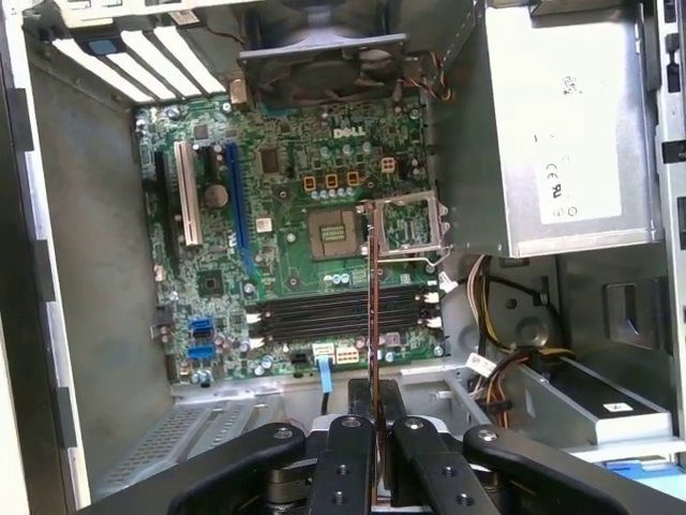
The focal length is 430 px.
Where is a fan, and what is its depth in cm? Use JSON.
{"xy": [315, 53], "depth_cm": 22.6}
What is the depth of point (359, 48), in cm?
22.4
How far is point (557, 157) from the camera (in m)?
0.219
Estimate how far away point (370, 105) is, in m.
0.358
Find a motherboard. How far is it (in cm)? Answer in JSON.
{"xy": [258, 192], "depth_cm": 36.2}
